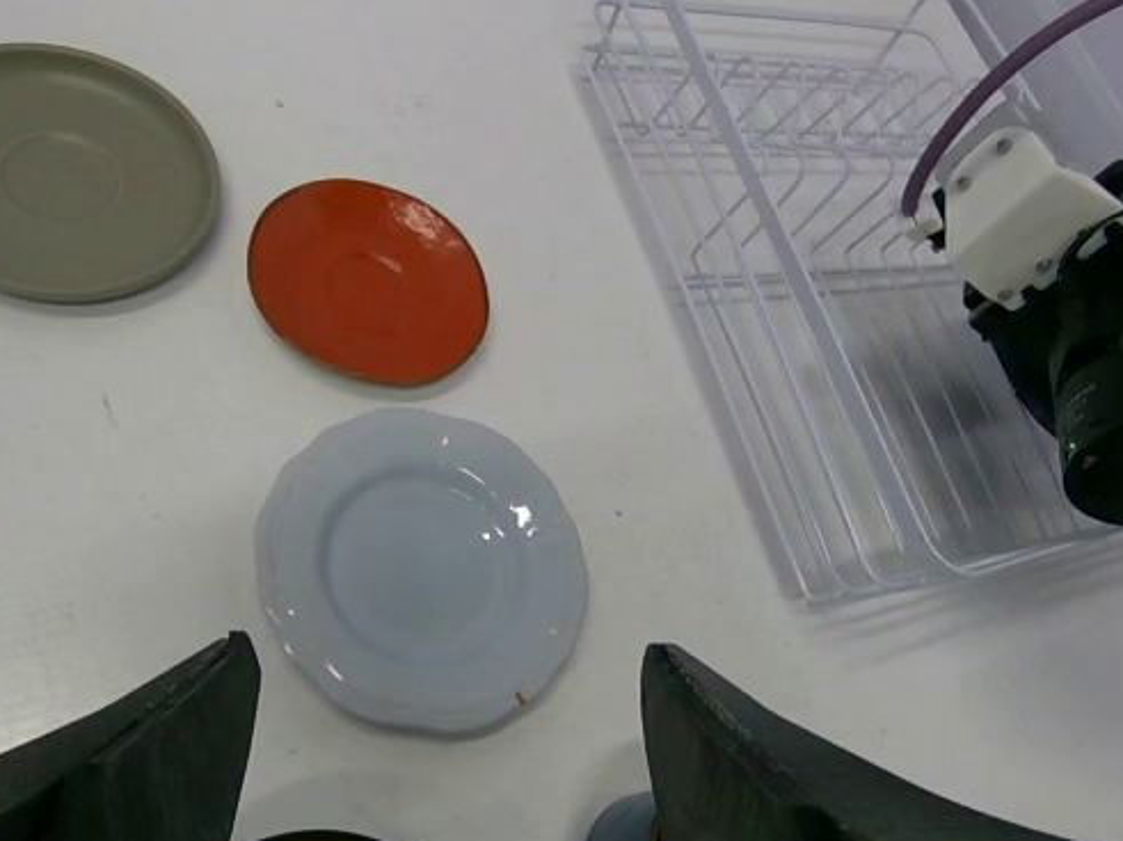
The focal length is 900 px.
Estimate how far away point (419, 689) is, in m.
0.38
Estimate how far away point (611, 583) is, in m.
0.44
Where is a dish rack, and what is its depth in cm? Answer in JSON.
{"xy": [771, 129], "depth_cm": 60.4}
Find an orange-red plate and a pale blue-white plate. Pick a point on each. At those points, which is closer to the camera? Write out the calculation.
Orange-red plate: pixel (364, 277), depth ≈ 44.9 cm
Pale blue-white plate: pixel (421, 563), depth ≈ 40.7 cm
Comparison: 40.7 < 44.9
Answer: pale blue-white plate
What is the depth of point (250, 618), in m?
0.38
